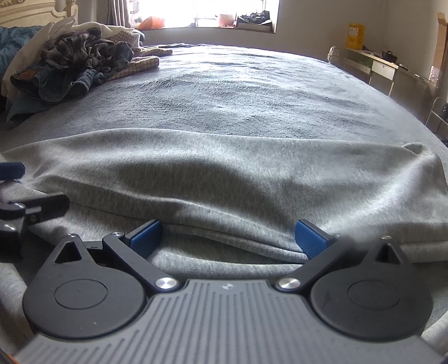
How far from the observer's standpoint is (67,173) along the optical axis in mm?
144

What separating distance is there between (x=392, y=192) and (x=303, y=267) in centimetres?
15.8

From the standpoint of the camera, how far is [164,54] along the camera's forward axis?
0.68 metres

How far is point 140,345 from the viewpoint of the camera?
3.4cm

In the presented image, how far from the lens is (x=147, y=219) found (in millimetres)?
135

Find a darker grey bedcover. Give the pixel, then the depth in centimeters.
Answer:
[238, 93], 37.8 centimeters

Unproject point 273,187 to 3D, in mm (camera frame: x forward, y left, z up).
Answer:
(170, -39, -5)

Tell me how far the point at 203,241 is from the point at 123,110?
11.44 inches

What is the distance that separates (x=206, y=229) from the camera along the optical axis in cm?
13.0

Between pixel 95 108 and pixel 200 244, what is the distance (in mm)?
352

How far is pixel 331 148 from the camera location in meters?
0.21

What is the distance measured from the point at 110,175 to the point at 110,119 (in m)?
0.19

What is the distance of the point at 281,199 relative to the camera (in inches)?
6.46

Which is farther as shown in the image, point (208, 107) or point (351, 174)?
point (208, 107)

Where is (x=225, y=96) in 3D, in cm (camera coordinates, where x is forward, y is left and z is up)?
(35.7, 0.3, 15.1)

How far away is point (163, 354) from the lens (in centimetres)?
3.3

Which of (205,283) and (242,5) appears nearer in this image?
(205,283)

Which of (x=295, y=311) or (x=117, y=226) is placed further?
(x=117, y=226)
